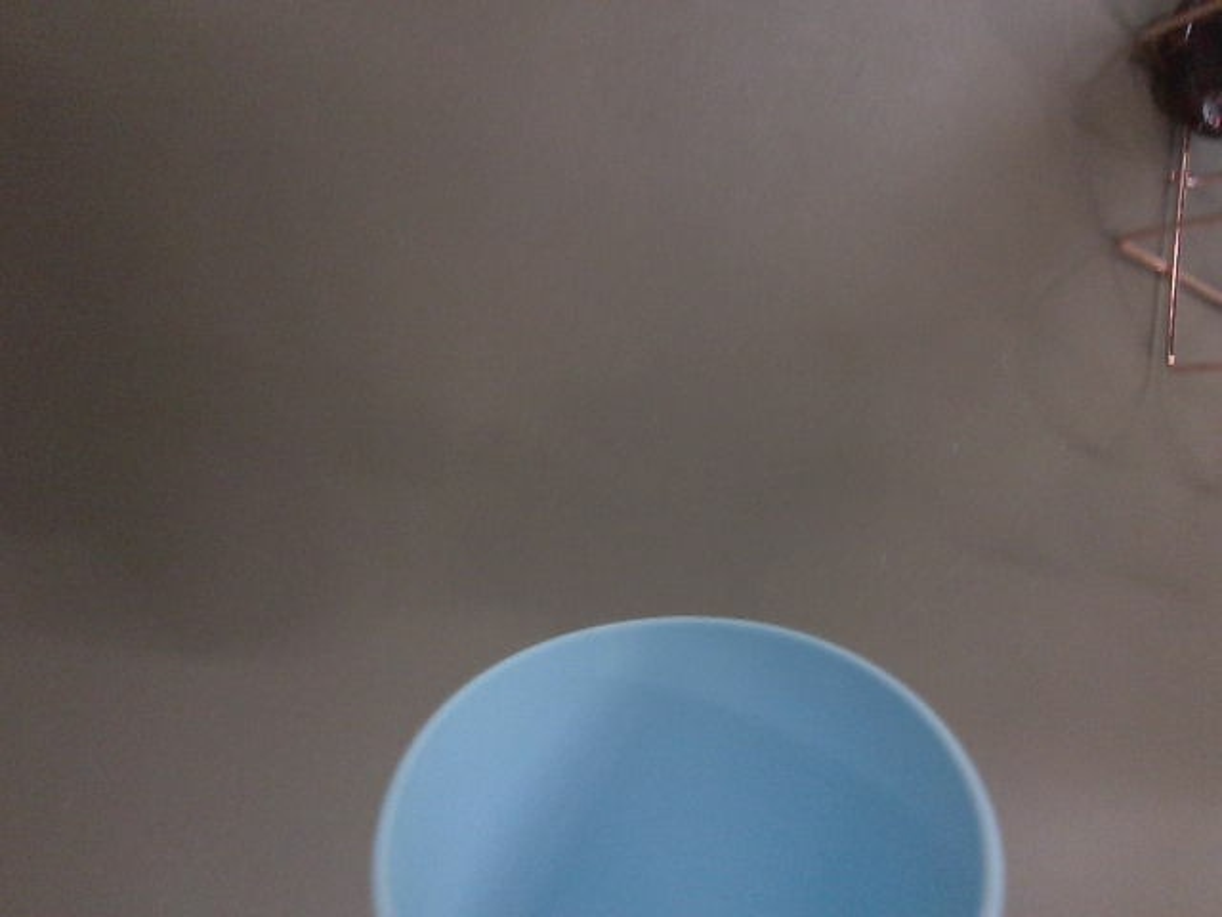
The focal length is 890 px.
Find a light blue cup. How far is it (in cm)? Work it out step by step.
Pixel: (558, 768)
Edge pixels: (400, 767), (970, 767)
Size in the image = 970 − 400 = 570 px
Real size ≈ 10.7 cm
Depth = focal length × real size ÷ size in the image = 890 × 10.7 ÷ 570 = 16.7 cm
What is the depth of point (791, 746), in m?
0.169
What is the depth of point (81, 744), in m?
0.210
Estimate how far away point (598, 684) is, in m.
0.167
